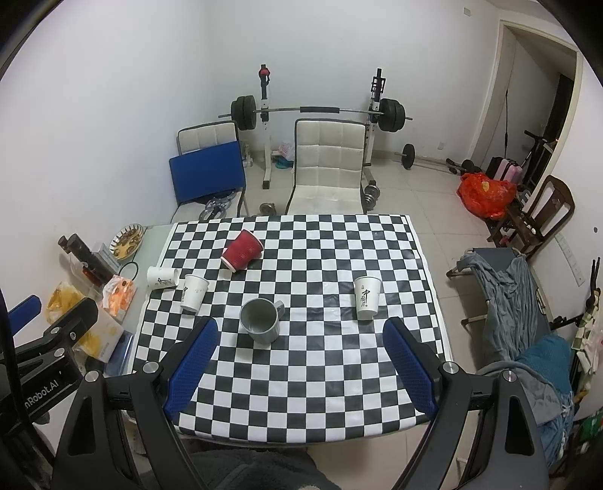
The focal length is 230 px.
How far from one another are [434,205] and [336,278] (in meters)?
1.86

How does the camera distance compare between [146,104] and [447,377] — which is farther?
[146,104]

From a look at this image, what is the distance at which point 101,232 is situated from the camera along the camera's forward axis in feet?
2.17

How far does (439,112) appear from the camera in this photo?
189.9 cm

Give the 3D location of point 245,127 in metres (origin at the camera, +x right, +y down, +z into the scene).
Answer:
(-0.478, -1.122, 1.771)

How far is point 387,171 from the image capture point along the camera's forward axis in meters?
2.27

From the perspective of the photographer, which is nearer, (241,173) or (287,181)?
(241,173)

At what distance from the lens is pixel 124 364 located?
47.8 centimetres

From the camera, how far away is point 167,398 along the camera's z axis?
0.06 metres

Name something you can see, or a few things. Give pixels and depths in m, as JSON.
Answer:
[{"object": "grey mug", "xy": [261, 320], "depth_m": 0.533}]

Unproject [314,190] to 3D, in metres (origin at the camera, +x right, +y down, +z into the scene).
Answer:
(0.087, -0.399, 1.374)

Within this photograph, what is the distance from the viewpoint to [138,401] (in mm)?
53

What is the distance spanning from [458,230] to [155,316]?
226.5cm

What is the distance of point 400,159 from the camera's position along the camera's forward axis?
242.1 cm

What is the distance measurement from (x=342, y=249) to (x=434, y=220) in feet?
5.21

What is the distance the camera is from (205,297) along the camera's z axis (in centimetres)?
62.0

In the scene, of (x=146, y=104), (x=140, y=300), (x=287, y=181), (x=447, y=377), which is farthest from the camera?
(x=287, y=181)

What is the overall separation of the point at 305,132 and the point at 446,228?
58.68 inches
